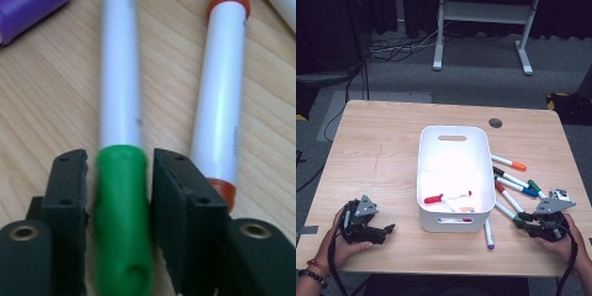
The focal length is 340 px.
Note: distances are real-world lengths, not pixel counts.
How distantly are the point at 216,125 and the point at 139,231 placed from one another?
0.055 metres

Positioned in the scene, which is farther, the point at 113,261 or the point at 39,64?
the point at 39,64

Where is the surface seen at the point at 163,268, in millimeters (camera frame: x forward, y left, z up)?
(95, -4, -34)

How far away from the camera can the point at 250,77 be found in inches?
5.78

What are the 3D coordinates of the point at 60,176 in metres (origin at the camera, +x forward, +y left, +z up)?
(0.076, 0.020, -0.007)

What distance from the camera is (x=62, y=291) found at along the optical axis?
68 mm

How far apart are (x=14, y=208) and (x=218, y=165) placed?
6.8 centimetres

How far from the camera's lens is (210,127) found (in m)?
0.120

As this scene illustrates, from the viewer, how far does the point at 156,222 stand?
8.8 centimetres

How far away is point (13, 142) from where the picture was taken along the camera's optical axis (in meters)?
0.117

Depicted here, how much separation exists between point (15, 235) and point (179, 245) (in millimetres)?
34

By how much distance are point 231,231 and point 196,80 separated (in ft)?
0.284

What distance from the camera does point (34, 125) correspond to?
0.400 ft

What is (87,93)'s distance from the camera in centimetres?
13.2

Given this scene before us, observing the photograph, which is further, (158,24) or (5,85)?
(158,24)

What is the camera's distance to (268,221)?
118 millimetres

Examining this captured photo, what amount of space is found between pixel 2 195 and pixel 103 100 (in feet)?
0.156

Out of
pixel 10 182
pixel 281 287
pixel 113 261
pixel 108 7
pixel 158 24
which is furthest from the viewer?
pixel 158 24

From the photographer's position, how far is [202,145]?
11.7 cm

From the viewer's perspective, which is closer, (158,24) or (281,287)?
(281,287)

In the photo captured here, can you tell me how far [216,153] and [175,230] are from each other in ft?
0.152

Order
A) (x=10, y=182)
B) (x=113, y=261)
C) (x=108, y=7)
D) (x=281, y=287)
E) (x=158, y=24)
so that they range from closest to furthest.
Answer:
(x=281, y=287) < (x=113, y=261) < (x=10, y=182) < (x=108, y=7) < (x=158, y=24)

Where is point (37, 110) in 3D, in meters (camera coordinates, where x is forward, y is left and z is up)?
(0.125, 0.043, 0.015)
